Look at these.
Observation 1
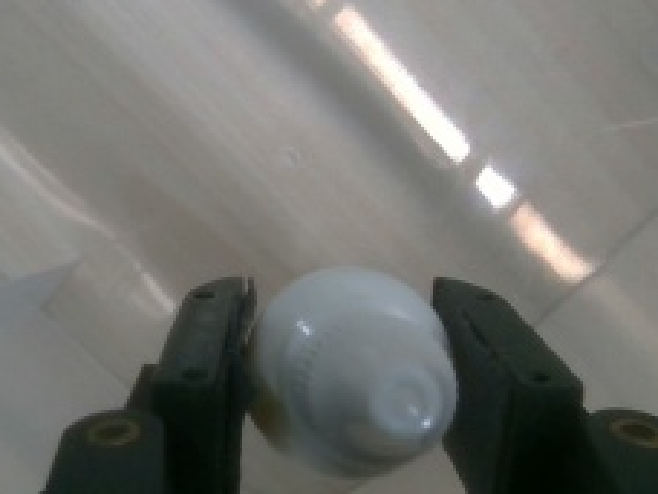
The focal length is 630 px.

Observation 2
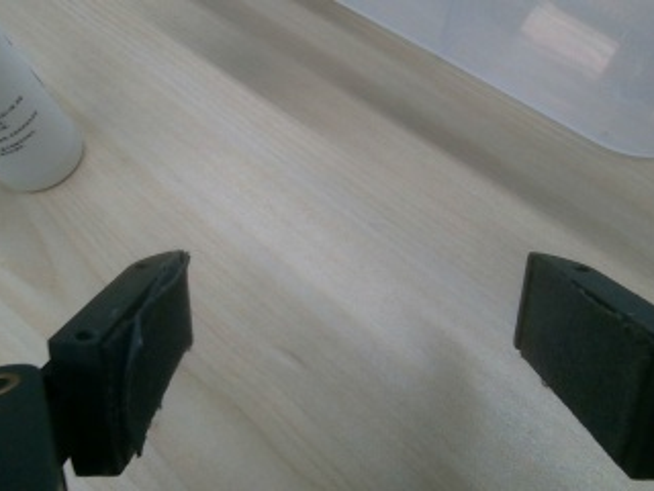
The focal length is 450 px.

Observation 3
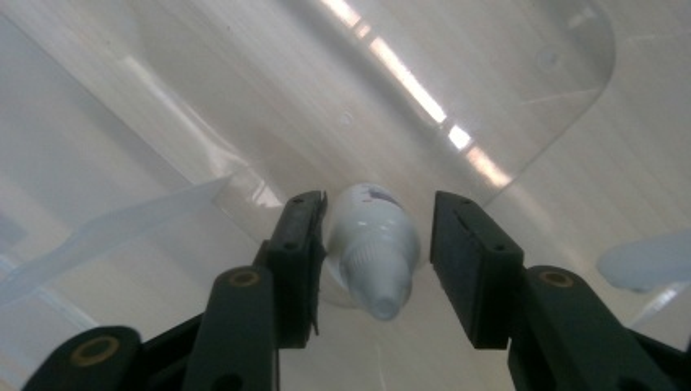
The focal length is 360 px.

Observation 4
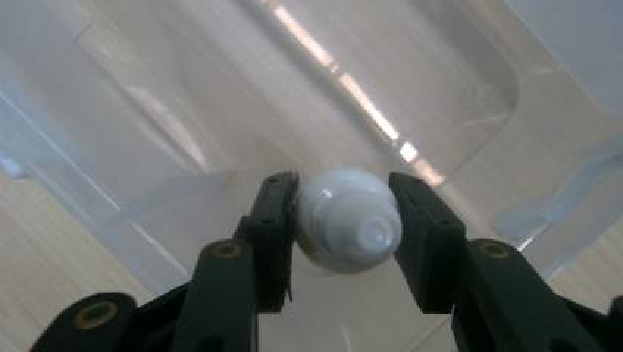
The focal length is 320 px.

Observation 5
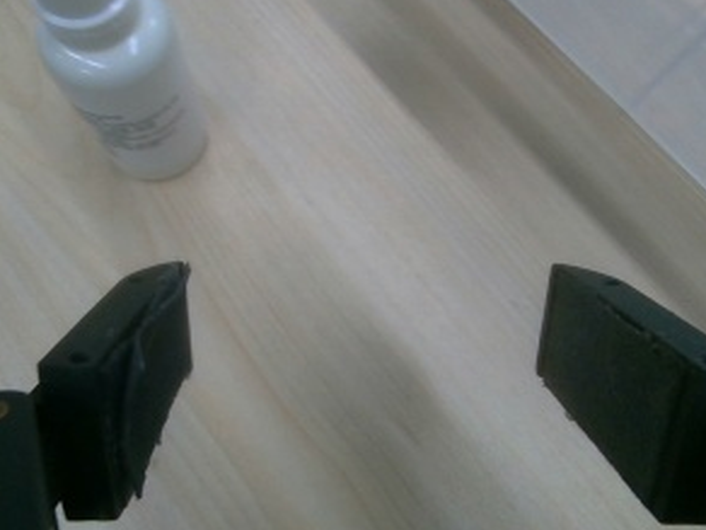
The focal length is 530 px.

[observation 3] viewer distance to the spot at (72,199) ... 161 millimeters
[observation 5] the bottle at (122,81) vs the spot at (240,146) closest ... the bottle at (122,81)
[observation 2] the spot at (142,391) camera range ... 70 millimeters
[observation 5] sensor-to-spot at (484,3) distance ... 184 millimeters
